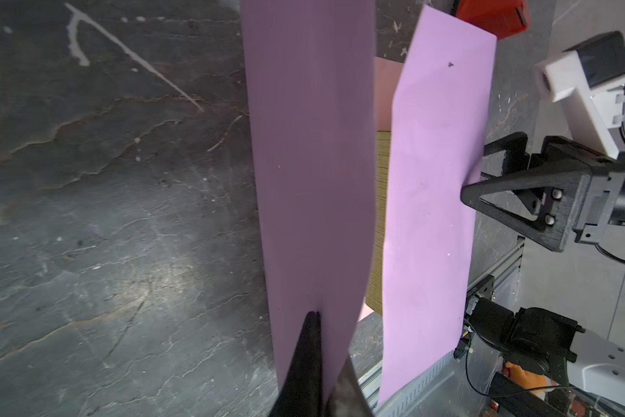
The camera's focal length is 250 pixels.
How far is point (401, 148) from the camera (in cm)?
15.9
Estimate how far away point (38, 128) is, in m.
0.116
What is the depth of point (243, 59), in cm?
16.4
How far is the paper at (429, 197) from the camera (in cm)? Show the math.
True span: about 27.5 cm
Endpoints: (408, 381), (451, 16)
Span in the image = sqrt((451 - 408)^2 + (381 - 16)^2) = 368 px
Depth = focal length * true span / span in the image = 250 * 27.5 / 368 = 18.7 cm
